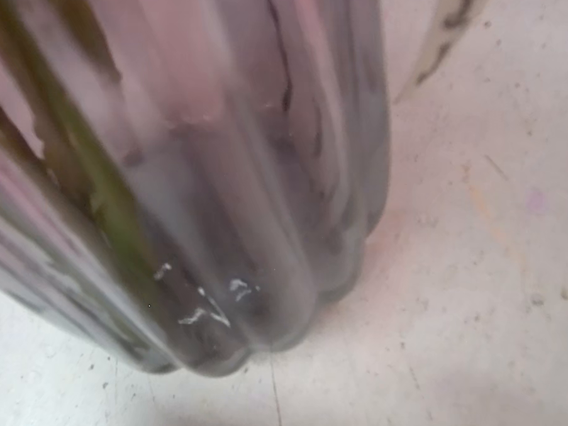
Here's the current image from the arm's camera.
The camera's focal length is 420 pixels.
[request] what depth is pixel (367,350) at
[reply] 4.8 in
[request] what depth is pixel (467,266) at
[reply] 5.1 in
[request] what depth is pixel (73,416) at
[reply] 4.8 in
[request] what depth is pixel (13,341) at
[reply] 5.2 in
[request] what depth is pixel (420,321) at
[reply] 4.9 in
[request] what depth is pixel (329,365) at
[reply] 4.8 in
